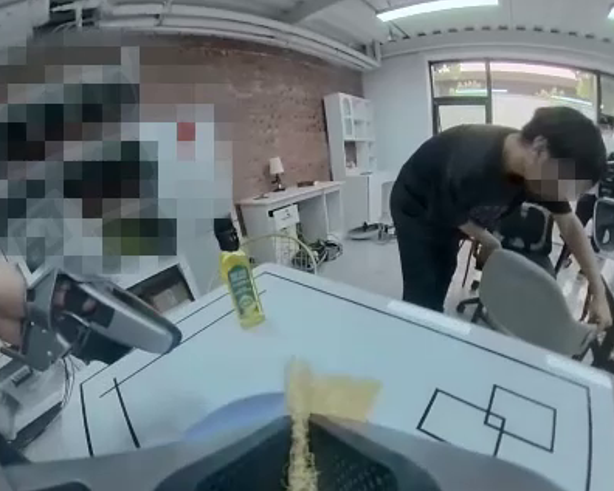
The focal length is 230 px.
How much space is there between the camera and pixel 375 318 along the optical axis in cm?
39.3

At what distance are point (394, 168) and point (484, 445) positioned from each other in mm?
4489

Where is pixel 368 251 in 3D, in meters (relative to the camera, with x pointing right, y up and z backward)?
(0.704, -0.059, -2.674)

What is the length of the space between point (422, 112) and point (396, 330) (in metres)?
4.387

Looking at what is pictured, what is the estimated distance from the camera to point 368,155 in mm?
3894

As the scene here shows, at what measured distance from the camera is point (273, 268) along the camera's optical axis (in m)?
0.644

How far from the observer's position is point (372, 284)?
2.015 meters

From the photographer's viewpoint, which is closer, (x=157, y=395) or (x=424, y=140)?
(x=157, y=395)

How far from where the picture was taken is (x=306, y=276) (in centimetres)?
57.4

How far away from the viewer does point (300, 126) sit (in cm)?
310.3

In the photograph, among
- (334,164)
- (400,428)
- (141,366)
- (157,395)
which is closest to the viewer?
(400,428)

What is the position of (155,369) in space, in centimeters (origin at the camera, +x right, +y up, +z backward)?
(-26.9, -20.6, -32.6)

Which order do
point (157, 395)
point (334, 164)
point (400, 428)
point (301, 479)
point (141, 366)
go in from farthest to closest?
point (334, 164) → point (141, 366) → point (157, 395) → point (400, 428) → point (301, 479)

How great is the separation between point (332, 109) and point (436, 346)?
3615mm

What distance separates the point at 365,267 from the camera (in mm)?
2340

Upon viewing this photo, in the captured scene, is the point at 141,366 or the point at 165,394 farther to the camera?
the point at 141,366

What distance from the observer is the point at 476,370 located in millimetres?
253

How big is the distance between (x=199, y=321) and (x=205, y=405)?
8.59 inches

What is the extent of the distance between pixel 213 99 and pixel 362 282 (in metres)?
2.327

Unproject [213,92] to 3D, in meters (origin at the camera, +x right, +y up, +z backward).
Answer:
(-0.917, 1.598, -2.182)

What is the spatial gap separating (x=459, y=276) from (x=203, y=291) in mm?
2253

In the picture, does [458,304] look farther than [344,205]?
No

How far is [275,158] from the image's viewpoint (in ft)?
9.006
